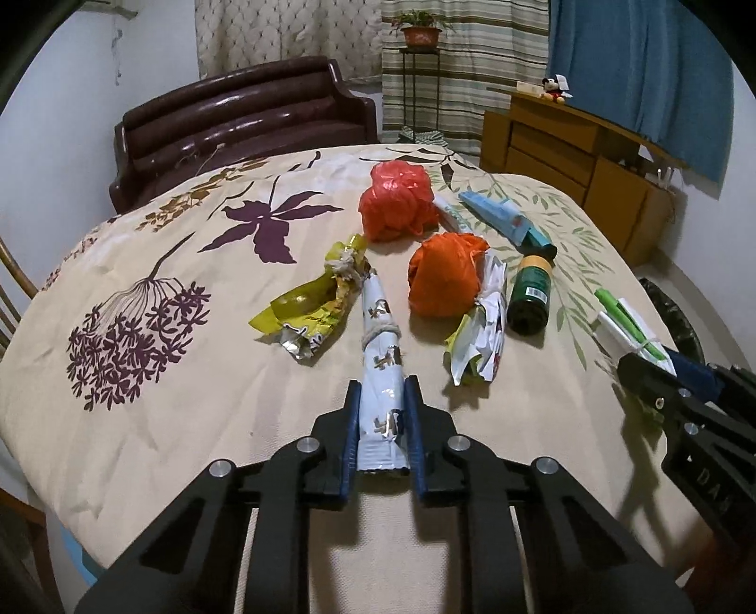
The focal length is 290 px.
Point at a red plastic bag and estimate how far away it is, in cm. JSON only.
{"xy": [397, 205], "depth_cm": 18.8}
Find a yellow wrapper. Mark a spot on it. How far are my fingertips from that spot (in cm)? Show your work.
Where the fingertips would meet: pixel (381, 393), depth ≈ 13.1 cm
Yellow wrapper: pixel (305, 314), depth ≈ 14.9 cm
Ahead = object depth − fingertip depth = 14.9 − 13.1 = 1.8 cm
Right of the fingertips ≈ -4.0 cm
Down from the fingertips ≈ -3.6 cm
Straight-line distance = √(ahead² + right² + down²) = √(1.8² + (-4.0)² + (-3.6)²) = 5.7 cm
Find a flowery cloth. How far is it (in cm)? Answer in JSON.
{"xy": [137, 374], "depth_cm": 12.8}
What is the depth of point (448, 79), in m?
1.69
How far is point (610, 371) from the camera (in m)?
0.12
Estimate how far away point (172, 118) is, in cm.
130.9
